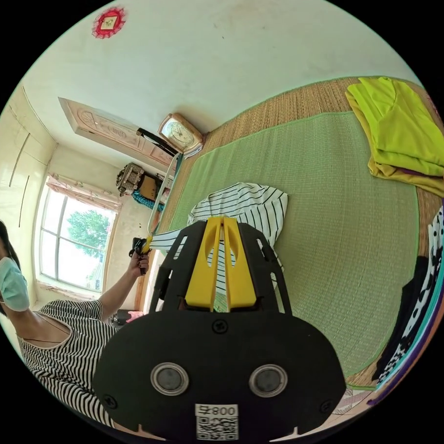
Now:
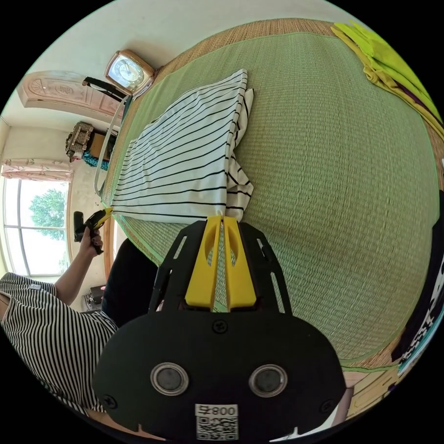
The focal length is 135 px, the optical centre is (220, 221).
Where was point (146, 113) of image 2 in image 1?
[201, 180]
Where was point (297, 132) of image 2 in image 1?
[311, 235]
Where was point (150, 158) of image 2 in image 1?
hidden
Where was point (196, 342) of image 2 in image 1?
on the gripper
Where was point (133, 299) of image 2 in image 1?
hidden
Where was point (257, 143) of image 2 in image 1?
[288, 239]
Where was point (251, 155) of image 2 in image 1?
[283, 247]
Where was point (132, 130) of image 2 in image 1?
[188, 191]
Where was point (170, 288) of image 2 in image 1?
on the gripper
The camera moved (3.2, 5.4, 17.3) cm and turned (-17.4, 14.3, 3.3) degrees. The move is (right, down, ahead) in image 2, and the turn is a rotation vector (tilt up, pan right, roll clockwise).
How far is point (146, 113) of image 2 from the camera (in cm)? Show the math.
Same point in image 1: (201, 180)
Lens distortion: too large to triangulate
Depth ≈ 45.5 cm
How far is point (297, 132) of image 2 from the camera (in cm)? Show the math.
Same point in image 1: (311, 235)
Lens distortion: too large to triangulate
Depth ≈ 14.7 cm
